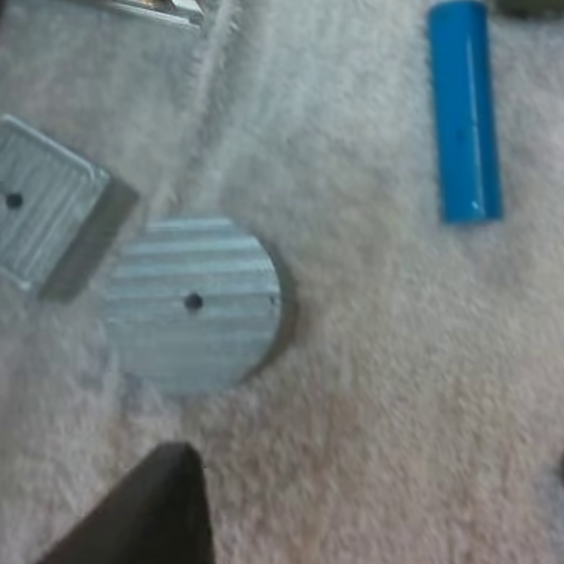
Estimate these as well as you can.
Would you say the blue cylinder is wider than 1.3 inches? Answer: Nope
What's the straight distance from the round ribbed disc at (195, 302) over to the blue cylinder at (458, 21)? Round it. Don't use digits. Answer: Four inches
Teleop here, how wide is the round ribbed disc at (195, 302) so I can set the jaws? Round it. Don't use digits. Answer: Two inches
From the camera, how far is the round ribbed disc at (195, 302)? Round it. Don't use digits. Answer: Ten inches
